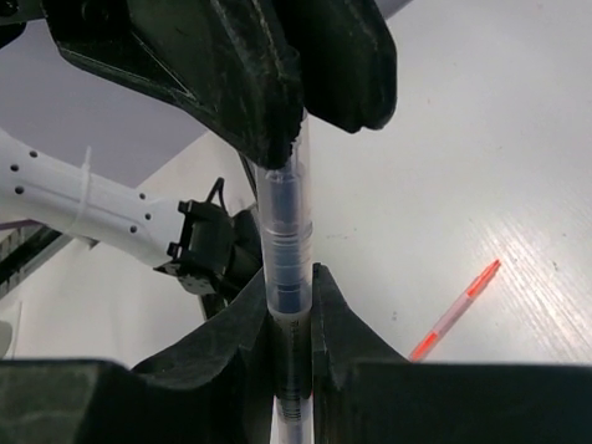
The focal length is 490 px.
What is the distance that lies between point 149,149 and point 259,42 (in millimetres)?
777

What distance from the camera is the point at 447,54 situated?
60.6 cm

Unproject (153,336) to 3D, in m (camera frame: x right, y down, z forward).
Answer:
(-0.195, 0.157, 0.680)

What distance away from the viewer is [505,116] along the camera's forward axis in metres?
0.526

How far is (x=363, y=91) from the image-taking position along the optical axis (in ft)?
0.231

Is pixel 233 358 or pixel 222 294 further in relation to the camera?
pixel 222 294

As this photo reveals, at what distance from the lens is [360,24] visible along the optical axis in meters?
0.067

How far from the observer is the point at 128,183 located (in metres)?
0.836

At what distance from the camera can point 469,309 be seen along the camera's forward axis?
46.1cm

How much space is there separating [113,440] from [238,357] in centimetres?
4.1

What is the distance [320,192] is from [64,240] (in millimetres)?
546

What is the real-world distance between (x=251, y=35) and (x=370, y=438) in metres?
0.053

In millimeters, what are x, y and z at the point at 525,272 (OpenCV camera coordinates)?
(214, 48, 447)

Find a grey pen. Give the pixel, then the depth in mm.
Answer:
(285, 223), 93 mm

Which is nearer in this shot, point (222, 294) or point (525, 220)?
point (525, 220)

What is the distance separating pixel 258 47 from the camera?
0.065 m

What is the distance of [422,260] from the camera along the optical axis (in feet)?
1.671

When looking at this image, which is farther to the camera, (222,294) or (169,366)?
(222,294)
